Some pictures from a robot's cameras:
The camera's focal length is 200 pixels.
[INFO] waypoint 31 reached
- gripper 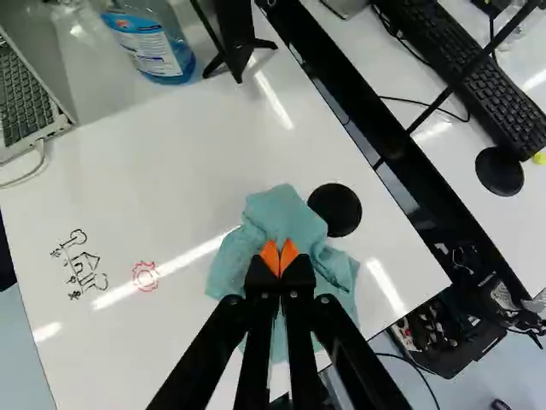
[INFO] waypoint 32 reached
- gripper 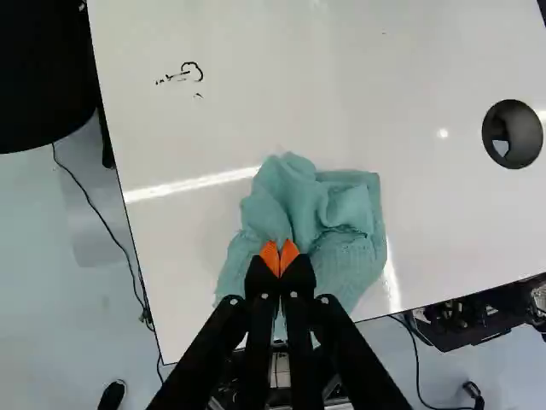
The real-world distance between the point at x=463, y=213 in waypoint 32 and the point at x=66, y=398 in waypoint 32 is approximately 1920 mm.
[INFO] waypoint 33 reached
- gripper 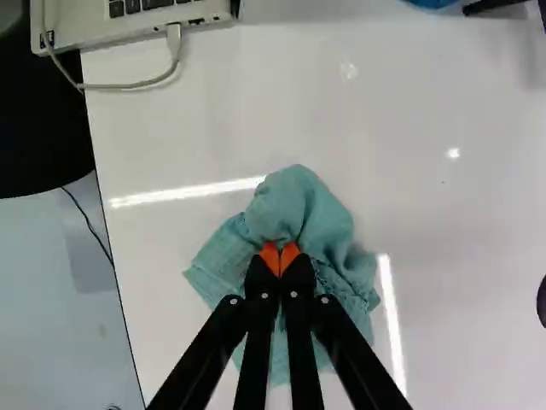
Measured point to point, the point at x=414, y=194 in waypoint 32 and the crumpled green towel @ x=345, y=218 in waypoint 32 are 123 mm apart.
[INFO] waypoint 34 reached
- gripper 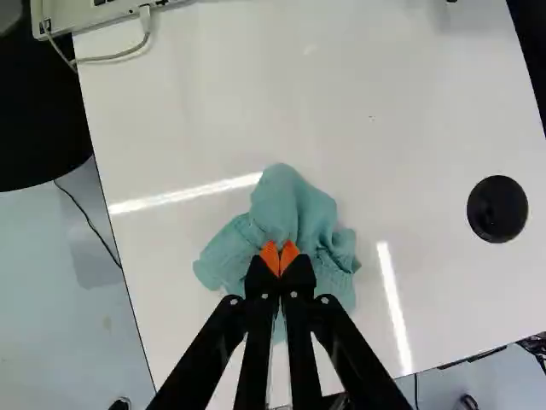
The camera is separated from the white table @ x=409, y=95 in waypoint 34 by 264 mm.
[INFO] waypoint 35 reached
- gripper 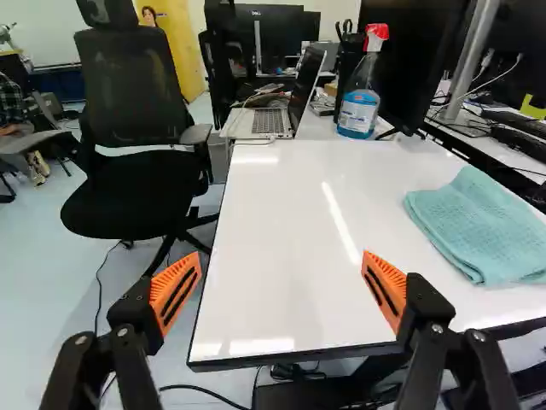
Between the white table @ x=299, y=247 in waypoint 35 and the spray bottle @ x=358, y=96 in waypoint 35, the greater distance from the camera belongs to the spray bottle.
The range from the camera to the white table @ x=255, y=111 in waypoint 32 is 251 mm.
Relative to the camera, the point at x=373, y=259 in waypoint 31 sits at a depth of 318 mm.
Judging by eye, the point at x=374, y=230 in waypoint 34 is 266 mm from the camera.
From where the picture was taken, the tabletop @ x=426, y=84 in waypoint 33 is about 214 mm away.
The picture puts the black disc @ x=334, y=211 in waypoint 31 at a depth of 330 mm.
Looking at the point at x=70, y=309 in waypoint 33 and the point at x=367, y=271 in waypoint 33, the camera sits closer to the point at x=367, y=271 in waypoint 33.
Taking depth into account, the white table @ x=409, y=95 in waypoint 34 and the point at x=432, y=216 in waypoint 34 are 162 mm apart.
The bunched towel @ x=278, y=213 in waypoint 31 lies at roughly 201 mm from the camera.
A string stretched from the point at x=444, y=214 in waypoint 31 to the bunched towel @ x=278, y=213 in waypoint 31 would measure 339 mm.
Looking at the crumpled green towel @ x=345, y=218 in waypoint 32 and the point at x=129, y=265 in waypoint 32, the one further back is the point at x=129, y=265 in waypoint 32.
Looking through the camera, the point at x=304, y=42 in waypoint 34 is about 261 mm away.
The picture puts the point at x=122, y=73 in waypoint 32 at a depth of 247 mm.
